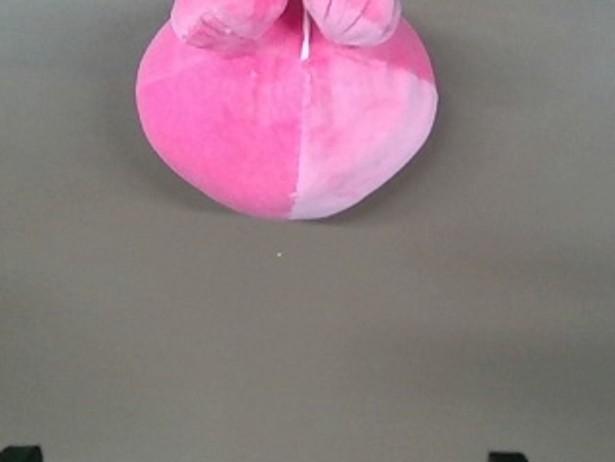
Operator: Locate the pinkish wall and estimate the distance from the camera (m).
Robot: I can't answer that: there isn't a pinkish wall in the photo.
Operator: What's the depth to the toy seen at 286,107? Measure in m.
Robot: Roughly 0.407 m.
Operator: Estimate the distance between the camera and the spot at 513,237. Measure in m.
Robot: Roughly 0.564 m.
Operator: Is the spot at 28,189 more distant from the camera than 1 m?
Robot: No.
